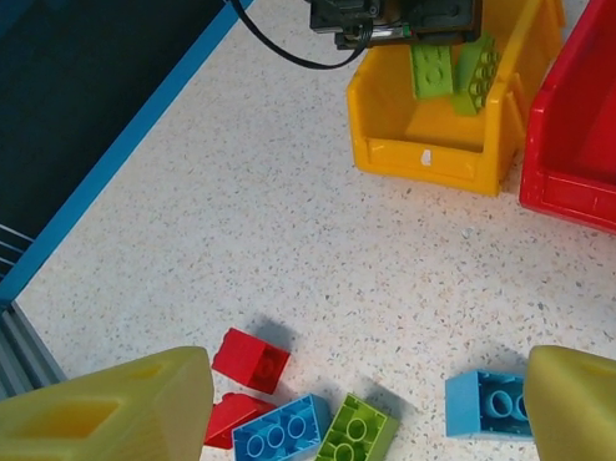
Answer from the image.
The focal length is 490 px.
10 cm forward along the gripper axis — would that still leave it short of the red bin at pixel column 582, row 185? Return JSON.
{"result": true}
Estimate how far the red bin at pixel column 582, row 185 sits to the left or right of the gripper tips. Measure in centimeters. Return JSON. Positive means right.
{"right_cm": 12.6}
